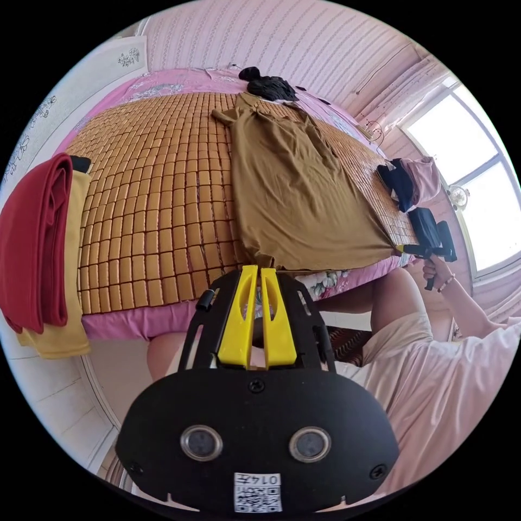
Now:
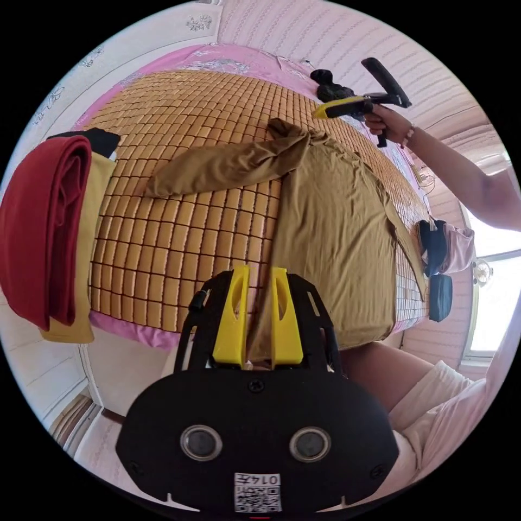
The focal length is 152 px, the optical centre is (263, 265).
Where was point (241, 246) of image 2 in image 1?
[207, 211]
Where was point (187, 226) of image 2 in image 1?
[157, 209]
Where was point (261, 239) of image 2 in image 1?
[223, 202]
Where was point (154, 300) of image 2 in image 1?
[138, 279]
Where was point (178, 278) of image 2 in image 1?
[157, 253]
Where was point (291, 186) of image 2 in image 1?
[239, 159]
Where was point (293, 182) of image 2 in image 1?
[240, 155]
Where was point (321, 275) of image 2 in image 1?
[290, 220]
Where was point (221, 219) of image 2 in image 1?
[185, 197]
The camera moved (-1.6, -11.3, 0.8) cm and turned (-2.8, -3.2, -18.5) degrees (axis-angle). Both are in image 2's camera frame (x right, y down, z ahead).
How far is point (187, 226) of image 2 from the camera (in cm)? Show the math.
Match in image 1: (157, 209)
Lens distortion: too large to triangulate
Depth ≈ 24.7 cm
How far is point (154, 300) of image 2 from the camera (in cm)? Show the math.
Match in image 1: (138, 279)
Lens distortion: too large to triangulate
Depth ≈ 21.6 cm
